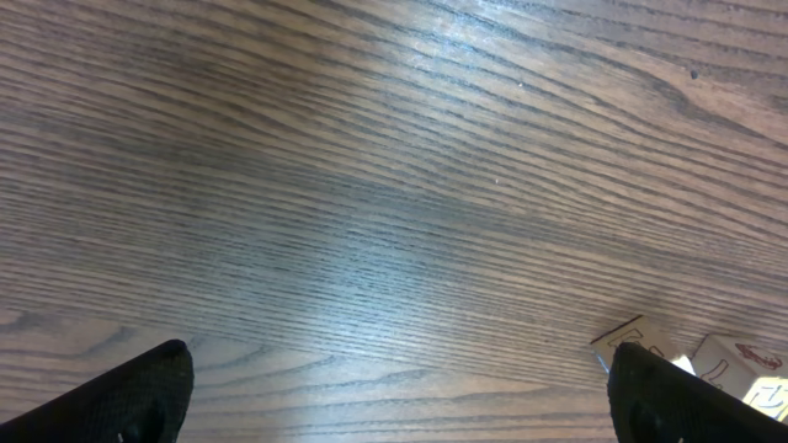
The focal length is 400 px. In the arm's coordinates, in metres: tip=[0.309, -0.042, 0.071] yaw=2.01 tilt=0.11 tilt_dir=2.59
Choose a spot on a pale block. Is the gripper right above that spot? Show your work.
Pale block: pixel (734, 363)
Spot straight below the gripper: (376, 228)
Error right in the picture ≈ 0.176 m
Error up in the picture ≈ -0.070 m
Picture right, in the arm's axes = (cos(yaw), sin(yaw)) = (cos(2.01), sin(2.01)) = (-0.425, 0.905)
Picture up, in the arm's axes = (-sin(yaw), cos(yaw)) = (-0.905, -0.425)
Move = error right · picture right + error up · picture up = 0.176 · (-0.425, 0.905) + (-0.070) · (-0.905, -0.425) = (-0.011, 0.189) m
Target = tip + move = (0.309, -0.042) + (-0.011, 0.189) = (0.298, 0.147) m
Length of the move = √((-0.011)² + 0.189²) = 0.189 m
Lined up (within 0.02 m)? 0.189 ≥ 0.02, so no
